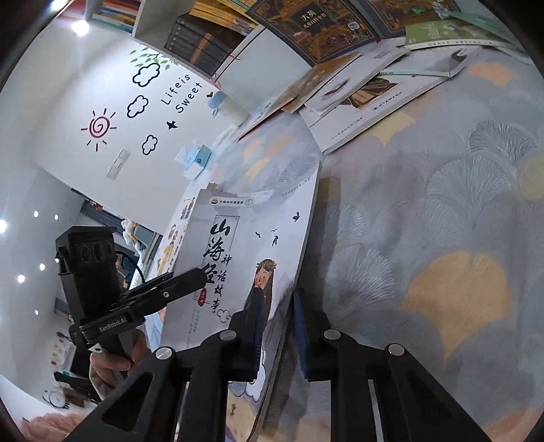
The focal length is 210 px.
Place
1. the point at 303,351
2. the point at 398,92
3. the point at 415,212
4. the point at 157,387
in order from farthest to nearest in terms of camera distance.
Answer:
the point at 398,92 → the point at 415,212 → the point at 303,351 → the point at 157,387

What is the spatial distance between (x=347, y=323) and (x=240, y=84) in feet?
2.340

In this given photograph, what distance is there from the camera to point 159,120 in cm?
138.7

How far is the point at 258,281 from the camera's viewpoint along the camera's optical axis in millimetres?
158

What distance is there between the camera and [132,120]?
123.6 centimetres

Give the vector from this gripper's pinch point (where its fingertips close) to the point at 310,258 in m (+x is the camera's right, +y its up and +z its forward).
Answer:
(0.025, 0.024, 0.019)

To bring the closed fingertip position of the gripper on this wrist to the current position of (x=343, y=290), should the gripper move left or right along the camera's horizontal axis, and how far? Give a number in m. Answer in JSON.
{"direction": "right", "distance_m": 0.040}

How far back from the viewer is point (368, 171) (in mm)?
139

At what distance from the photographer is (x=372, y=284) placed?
0.347 ft

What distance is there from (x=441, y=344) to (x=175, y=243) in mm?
399

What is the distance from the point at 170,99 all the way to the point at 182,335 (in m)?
2.032

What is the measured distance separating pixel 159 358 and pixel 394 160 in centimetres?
17.6

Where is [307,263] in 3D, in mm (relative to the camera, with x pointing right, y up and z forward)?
(24, -16, 148)

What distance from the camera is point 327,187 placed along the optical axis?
0.167 metres

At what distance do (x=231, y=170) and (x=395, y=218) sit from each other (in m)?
0.341

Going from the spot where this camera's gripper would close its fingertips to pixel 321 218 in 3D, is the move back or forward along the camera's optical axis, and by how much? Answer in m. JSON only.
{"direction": "forward", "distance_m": 0.029}

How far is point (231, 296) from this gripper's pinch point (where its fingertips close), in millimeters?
69

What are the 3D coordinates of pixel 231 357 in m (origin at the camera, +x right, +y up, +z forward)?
(-0.017, -0.045, 0.071)

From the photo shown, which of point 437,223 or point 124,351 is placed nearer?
point 437,223

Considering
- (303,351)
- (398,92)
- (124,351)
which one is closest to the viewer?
(303,351)

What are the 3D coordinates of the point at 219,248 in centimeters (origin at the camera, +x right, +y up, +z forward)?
(-5.6, -0.8, 20.9)

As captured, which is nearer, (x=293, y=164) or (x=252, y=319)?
(x=252, y=319)

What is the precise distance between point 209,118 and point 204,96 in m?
0.270

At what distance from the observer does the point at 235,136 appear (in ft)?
1.883

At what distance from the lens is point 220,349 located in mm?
69

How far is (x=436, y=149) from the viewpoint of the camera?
9.9 cm
